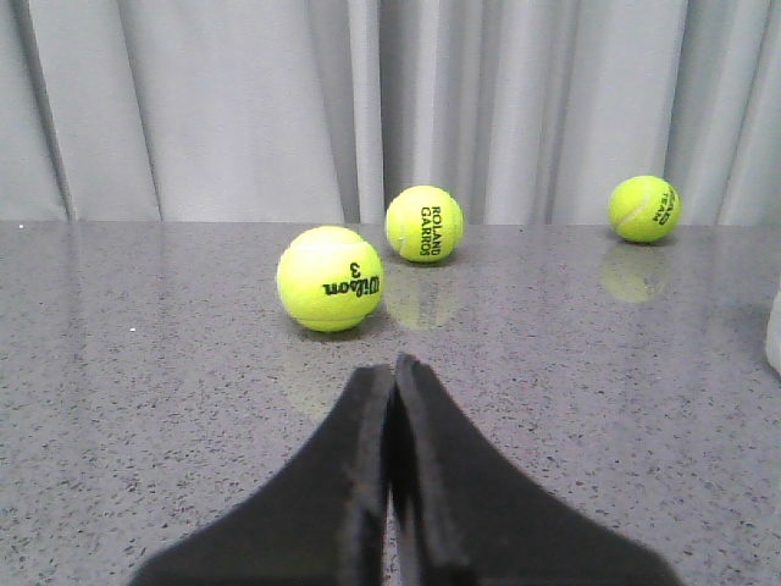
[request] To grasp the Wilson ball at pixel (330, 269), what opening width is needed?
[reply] 6.5 cm, roughly.
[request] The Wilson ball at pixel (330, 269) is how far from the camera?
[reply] Roughly 35.5 cm from the viewpoint.
